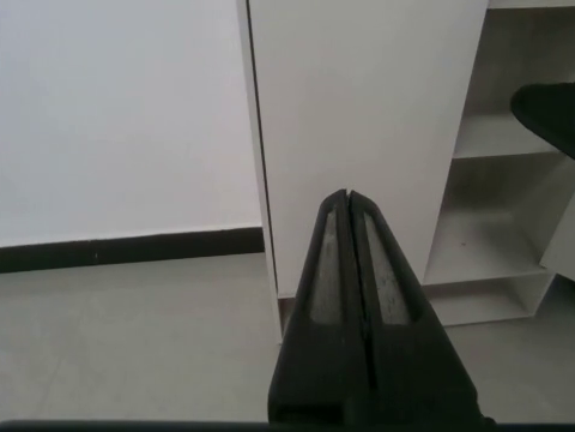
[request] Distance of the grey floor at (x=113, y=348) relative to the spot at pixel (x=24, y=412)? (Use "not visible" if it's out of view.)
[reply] 13.8 cm
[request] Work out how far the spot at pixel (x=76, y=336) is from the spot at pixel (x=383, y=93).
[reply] 63.6 cm
